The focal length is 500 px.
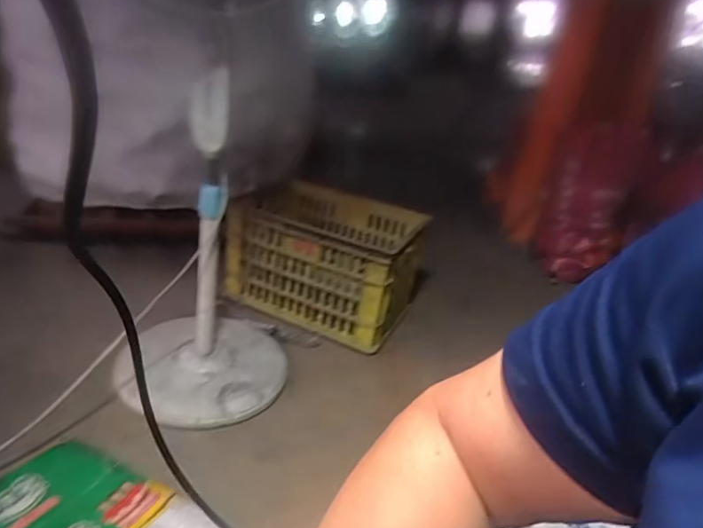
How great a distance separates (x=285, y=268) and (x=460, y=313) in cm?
96.1

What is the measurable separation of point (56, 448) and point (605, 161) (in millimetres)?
1760

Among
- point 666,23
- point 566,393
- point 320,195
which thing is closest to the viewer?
point 566,393

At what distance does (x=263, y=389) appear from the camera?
3.559 ft

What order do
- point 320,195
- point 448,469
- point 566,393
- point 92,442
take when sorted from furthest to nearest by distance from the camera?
point 320,195, point 92,442, point 448,469, point 566,393

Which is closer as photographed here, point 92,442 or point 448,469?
point 448,469

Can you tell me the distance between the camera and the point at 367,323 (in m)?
1.222

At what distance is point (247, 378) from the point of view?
1.083 meters

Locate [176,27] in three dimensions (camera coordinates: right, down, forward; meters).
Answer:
(-0.316, -0.426, 0.884)

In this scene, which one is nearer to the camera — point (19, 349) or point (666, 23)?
point (19, 349)

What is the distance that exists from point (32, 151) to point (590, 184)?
168.8cm

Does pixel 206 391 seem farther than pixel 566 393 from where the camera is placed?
Yes

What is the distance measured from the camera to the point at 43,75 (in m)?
1.297

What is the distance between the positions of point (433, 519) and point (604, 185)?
1625 mm

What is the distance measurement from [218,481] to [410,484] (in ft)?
2.265

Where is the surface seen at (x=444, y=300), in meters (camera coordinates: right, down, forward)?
(0.358, 0.141, 1.966)

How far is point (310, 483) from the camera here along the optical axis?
2.923ft

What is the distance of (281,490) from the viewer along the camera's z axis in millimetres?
867

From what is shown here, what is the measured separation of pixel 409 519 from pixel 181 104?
110.3cm

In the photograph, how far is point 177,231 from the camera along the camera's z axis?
1402 millimetres

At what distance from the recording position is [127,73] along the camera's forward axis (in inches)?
43.24

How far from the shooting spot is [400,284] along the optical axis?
1.395 meters

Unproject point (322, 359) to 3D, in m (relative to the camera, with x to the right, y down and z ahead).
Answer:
(-0.071, 0.233, 1.220)
